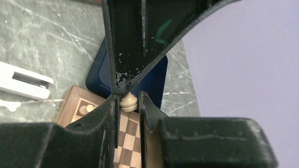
The white slotted block at x=12, y=83, relative to the gripper: left side or right side?
A. left B. right
A. left
Robot, how far are your fingertips from the dark blue tray at x=155, y=77?
A. 167 millimeters B. 78 millimeters C. 355 millimeters
C. 355 millimeters
how far forward must the claw go to be level with the white slotted block at x=12, y=83
A. 44 millimeters B. 74 millimeters
B. 74 millimeters
